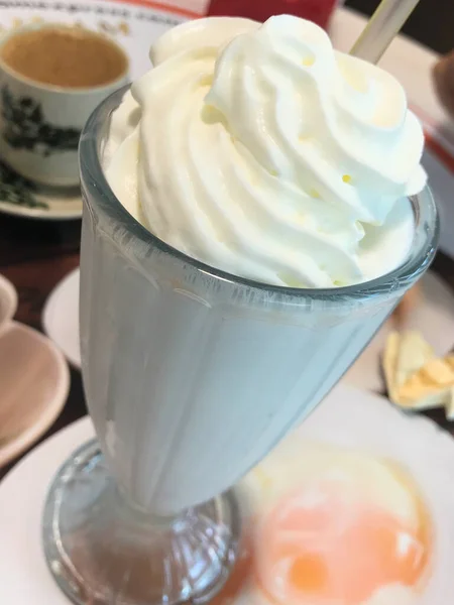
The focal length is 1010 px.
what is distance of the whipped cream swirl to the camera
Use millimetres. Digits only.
243

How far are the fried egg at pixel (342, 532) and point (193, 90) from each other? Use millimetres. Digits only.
172

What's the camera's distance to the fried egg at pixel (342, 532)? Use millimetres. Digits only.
352

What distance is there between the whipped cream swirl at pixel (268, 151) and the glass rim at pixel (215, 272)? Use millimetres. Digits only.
33

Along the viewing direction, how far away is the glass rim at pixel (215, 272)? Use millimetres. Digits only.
236

